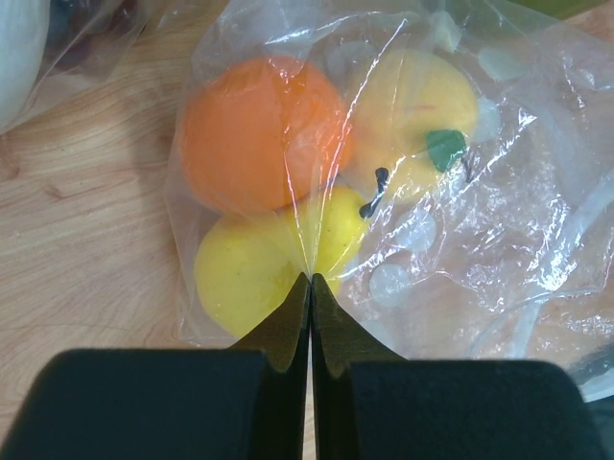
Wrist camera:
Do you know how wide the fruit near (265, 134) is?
7.6 centimetres
